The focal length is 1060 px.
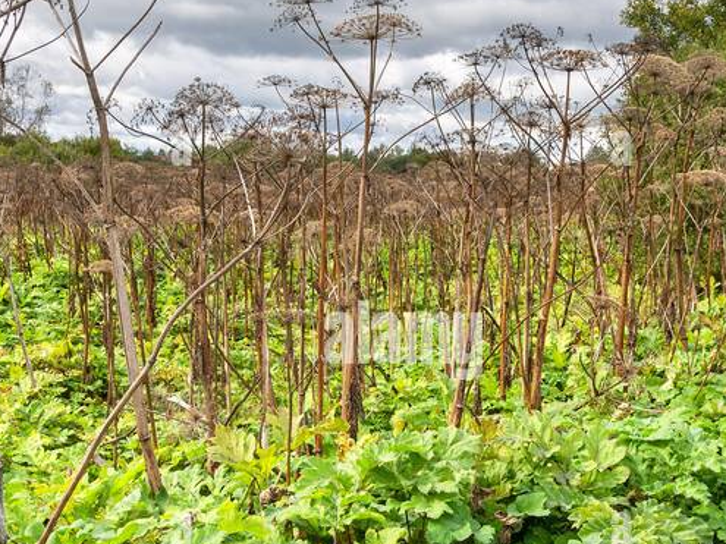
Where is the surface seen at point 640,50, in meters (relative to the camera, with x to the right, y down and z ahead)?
(1.54, -1.21, 6.01)

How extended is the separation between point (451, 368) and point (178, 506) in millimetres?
3289

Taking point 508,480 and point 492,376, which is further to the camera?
point 492,376

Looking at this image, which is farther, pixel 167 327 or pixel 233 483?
pixel 233 483

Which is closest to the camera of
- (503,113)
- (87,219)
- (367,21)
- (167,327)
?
(167,327)

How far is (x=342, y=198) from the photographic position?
277 inches

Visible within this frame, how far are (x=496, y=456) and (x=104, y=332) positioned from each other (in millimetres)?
3908

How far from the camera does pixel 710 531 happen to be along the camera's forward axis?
4.71 meters

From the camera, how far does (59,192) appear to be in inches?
436

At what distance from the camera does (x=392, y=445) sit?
4.18 m

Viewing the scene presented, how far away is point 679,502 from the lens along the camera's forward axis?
4.84 meters

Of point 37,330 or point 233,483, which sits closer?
point 233,483

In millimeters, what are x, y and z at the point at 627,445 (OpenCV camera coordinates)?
(1336, 877, 5239)

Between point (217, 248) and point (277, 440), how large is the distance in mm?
3069

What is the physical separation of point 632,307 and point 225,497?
4.77 m

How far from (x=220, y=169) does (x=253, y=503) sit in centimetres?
457

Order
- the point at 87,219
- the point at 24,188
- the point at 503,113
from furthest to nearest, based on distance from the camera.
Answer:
the point at 24,188 → the point at 87,219 → the point at 503,113

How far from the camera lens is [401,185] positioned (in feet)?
34.9

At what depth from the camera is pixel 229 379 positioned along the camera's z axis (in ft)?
26.8

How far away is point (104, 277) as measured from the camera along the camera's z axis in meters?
8.46

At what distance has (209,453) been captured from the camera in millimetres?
4198

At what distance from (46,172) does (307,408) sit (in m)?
5.65

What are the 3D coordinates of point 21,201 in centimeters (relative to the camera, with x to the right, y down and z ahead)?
(-393, -77, 1255)
